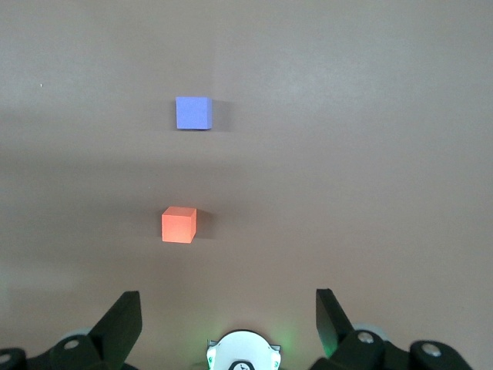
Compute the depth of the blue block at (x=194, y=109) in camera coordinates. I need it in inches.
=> ~22 in
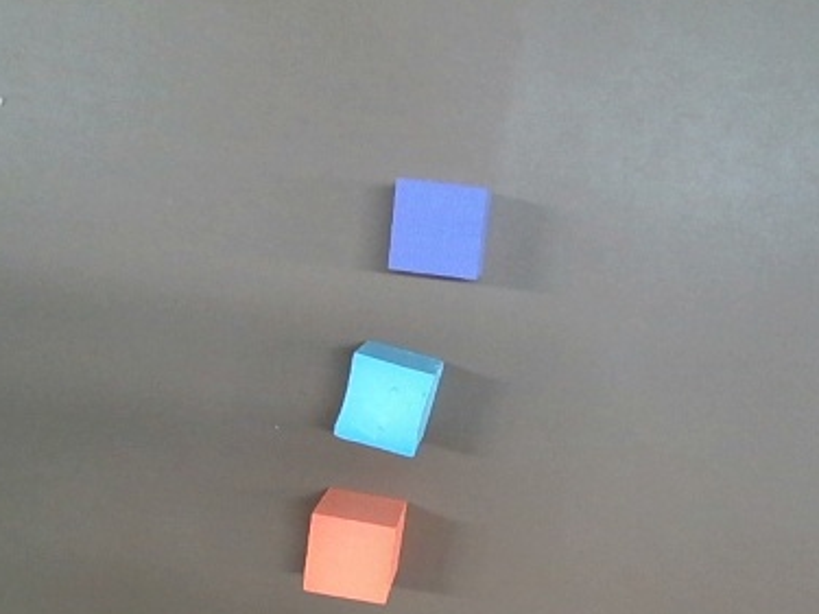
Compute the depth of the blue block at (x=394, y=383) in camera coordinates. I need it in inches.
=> ~23 in
